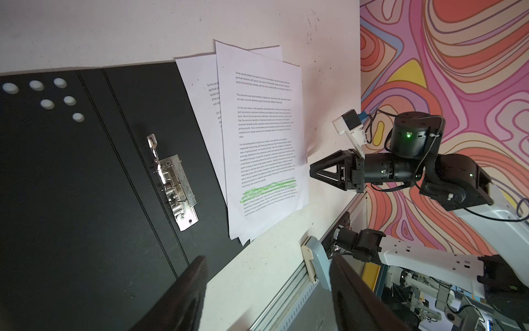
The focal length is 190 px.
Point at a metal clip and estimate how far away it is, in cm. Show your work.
Position in the image: (177, 189)
Opposite edges: (162, 184), (185, 175)
Span in the image = √((185 - 162)² + (184 - 175)²) = 25 px
Actual span ≈ 3.4 cm
Distance from the camera = focal length × actual span / span in the image = 190 × 3.4 / 25 = 25.8 cm
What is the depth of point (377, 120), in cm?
71.6
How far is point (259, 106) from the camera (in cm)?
34.0
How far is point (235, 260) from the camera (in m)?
0.346
